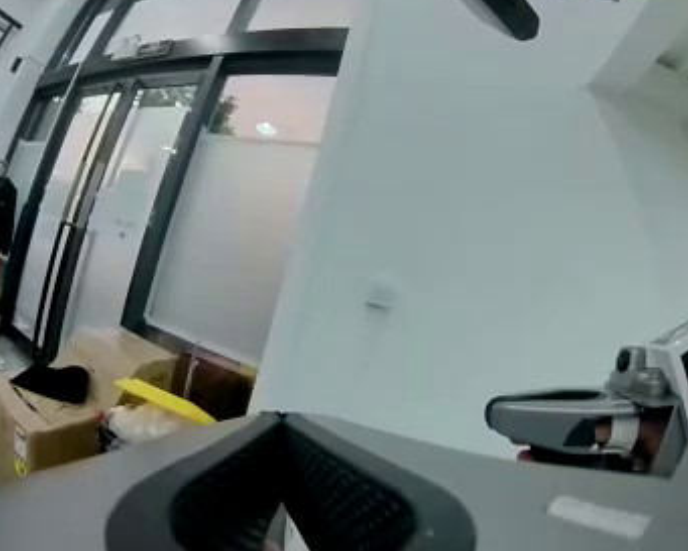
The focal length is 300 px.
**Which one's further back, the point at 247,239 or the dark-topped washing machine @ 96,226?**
no dark-topped washing machine in this image

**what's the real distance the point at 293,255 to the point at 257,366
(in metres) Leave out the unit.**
0.68

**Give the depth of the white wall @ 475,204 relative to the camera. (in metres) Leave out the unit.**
1.15

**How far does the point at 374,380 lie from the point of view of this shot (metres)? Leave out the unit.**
1.11

